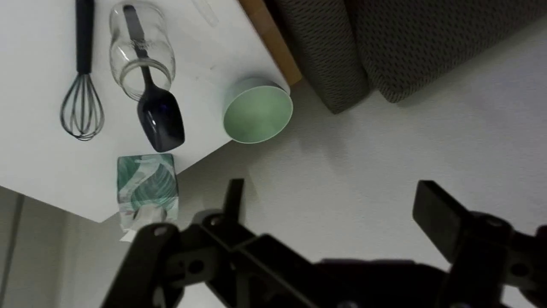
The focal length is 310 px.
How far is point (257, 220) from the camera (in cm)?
95.4
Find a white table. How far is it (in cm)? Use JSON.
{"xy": [38, 107], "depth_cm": 55.1}
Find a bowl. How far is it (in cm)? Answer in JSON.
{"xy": [259, 114], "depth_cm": 69.2}
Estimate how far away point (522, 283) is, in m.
0.115
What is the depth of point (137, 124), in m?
0.649
